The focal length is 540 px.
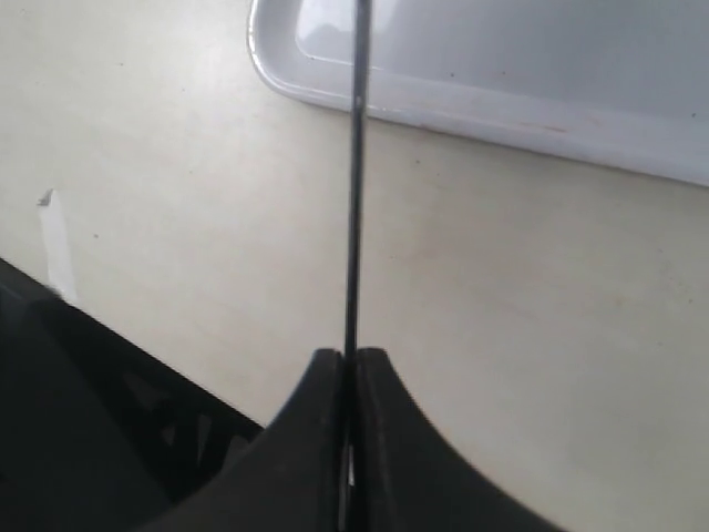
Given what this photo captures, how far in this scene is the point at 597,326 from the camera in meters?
0.186

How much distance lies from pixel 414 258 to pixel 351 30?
97 mm

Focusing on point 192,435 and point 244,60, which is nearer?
point 244,60

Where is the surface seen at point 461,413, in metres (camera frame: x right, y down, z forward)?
(0.041, 0.065, 0.208)

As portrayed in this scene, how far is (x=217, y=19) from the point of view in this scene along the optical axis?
0.255 m

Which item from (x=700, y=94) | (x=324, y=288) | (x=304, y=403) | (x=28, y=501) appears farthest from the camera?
(x=28, y=501)

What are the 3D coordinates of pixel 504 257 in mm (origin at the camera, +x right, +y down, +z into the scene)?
(55, 5, 200)

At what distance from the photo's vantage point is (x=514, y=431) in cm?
19.9

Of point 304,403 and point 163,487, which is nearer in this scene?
point 304,403

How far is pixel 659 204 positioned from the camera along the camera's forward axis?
178mm

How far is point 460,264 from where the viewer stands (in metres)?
0.207

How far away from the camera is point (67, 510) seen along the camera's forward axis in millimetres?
335

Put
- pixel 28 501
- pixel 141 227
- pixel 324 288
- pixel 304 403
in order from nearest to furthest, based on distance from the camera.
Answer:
pixel 304 403
pixel 324 288
pixel 141 227
pixel 28 501

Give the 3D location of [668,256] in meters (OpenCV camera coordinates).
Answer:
(0.101, 0.004, 0.177)

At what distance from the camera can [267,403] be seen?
0.246m

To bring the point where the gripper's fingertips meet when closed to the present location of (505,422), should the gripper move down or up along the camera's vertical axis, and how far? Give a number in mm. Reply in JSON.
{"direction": "down", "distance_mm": 34}

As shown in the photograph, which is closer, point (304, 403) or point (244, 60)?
point (304, 403)

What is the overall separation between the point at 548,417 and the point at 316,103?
150mm

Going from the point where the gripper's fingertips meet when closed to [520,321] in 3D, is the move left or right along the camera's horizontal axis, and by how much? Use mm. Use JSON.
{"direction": "right", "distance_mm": 61}

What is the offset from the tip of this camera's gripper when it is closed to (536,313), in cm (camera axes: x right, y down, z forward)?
(6.6, -0.7, 7.5)

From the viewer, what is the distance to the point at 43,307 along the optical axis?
0.976 feet

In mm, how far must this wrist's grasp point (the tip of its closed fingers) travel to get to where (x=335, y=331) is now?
111

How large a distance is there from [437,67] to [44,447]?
0.302 m

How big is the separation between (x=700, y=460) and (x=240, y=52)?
236mm

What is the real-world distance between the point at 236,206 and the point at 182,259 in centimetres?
4.1

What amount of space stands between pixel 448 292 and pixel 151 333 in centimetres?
15.6

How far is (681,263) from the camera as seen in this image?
0.575ft
